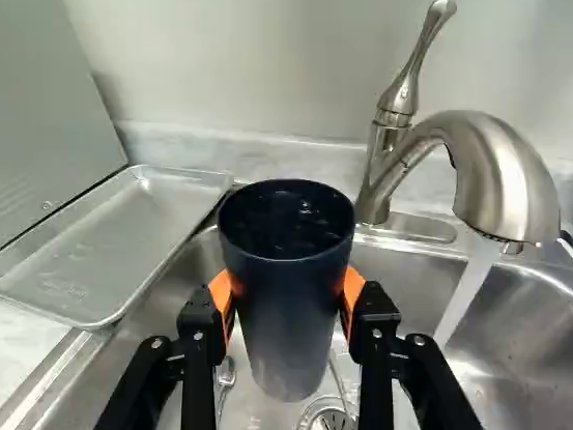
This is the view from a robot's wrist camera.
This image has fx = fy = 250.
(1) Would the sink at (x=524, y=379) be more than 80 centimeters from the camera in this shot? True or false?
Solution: False.
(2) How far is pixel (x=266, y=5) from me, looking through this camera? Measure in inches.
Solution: I'd say 14.3 inches.
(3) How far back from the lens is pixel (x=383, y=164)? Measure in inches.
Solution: It's about 12.0 inches away.
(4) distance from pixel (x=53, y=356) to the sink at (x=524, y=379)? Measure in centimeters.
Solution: I'd say 59.8 centimeters.
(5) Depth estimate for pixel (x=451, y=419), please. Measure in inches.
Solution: The depth is 3.3 inches.
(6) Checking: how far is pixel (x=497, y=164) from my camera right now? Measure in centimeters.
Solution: 14.2 centimeters from the camera.
